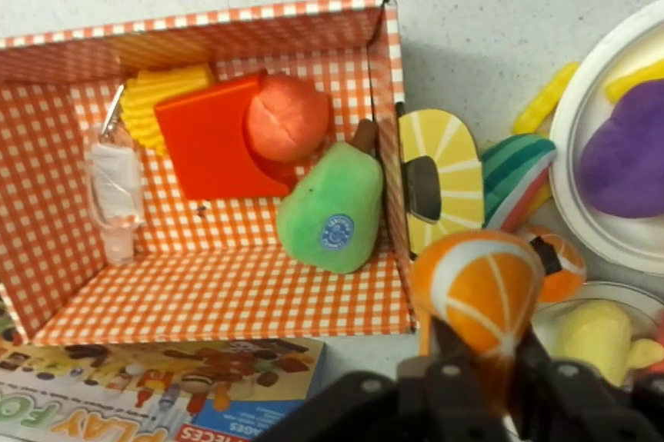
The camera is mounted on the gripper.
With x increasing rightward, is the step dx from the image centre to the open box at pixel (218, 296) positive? no
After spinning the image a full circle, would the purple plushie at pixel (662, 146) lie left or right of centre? right
